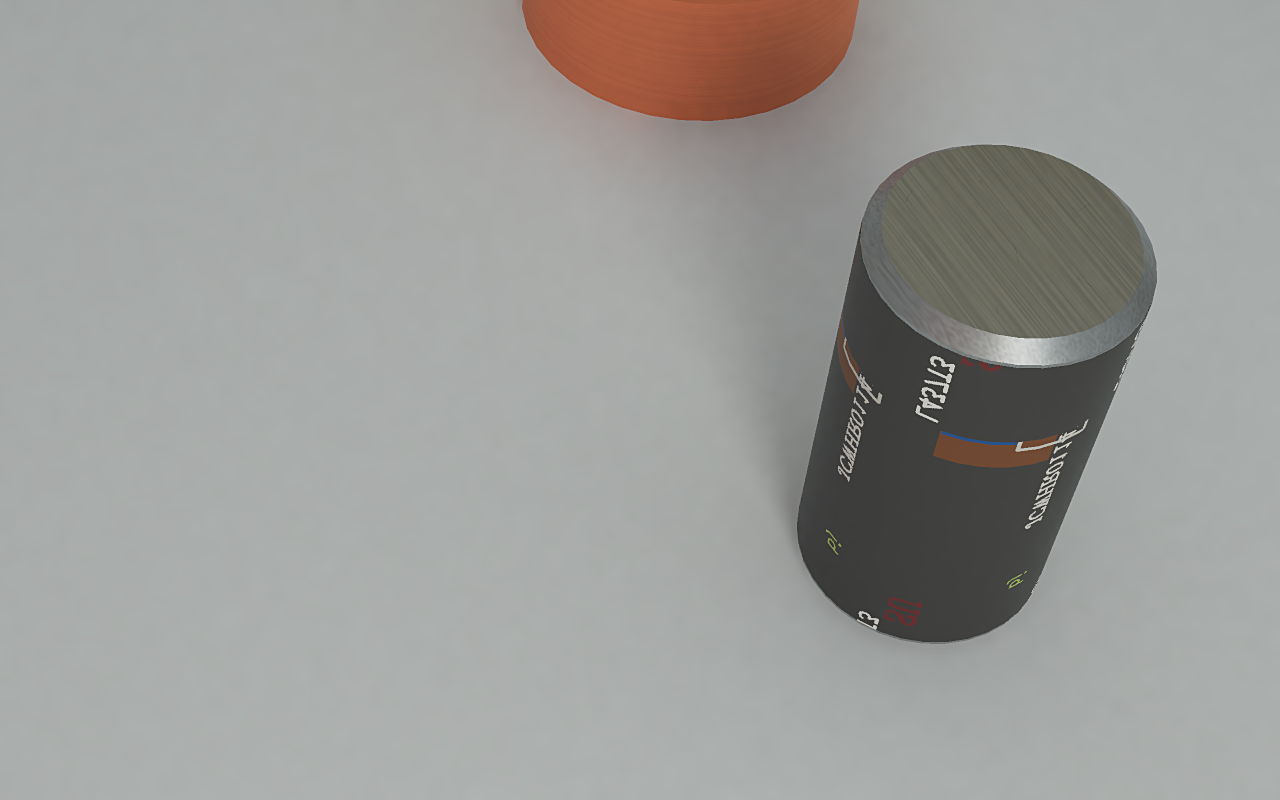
1. the can, width
[A] 2.0 centimetres [B] 6.4 centimetres [C] 3.6 centimetres
[B] 6.4 centimetres
2. What distance separates the can from the camera?
[A] 14.3 centimetres [B] 42.0 centimetres [C] 24.5 centimetres [D] 72.0 centimetres
[B] 42.0 centimetres
